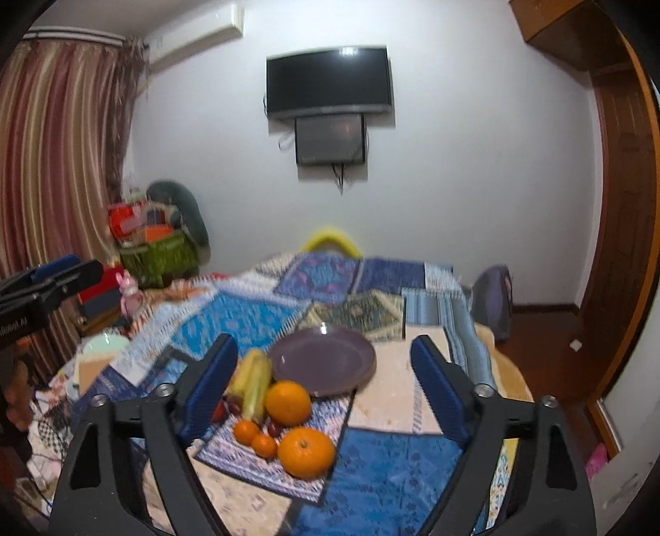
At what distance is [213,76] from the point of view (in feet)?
4.156

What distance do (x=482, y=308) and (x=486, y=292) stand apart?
96 mm

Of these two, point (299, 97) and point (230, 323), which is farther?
point (299, 97)

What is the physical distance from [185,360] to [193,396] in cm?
43.1

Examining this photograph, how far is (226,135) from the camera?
1.422 m

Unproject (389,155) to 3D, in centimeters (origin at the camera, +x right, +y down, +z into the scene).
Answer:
(38.3, -67.0, 130.3)

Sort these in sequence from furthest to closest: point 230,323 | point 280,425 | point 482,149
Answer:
point 482,149
point 230,323
point 280,425

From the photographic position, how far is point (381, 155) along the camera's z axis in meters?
1.311

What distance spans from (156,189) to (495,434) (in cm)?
201.4

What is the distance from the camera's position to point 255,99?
51.39 inches

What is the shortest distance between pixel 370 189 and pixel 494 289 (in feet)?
3.084

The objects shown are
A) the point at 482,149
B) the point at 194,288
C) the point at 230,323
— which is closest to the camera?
the point at 230,323

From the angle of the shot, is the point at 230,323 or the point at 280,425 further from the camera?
the point at 230,323

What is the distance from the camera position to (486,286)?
4.188ft

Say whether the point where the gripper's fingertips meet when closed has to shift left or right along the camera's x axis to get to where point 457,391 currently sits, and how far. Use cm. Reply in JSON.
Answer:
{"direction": "right", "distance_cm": 4.6}

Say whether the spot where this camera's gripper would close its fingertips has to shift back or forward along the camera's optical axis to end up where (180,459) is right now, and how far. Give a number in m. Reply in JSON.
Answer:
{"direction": "back", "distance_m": 0.084}

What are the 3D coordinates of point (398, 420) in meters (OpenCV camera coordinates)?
(0.109, 0.210, 0.309)

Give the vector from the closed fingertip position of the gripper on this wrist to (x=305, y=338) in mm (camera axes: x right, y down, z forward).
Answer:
(-35, 92, 367)

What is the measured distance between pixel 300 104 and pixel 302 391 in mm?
1431

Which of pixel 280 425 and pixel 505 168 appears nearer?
pixel 280 425

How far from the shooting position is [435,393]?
0.085 meters

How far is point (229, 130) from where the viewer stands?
55.44 inches

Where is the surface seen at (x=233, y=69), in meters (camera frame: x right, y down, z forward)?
(-0.595, -1.373, 1.234)

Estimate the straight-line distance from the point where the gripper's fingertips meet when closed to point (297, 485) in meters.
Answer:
0.228

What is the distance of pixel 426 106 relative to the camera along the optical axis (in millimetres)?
1138

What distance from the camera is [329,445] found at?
0.244 m

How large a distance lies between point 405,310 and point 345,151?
1.014 meters
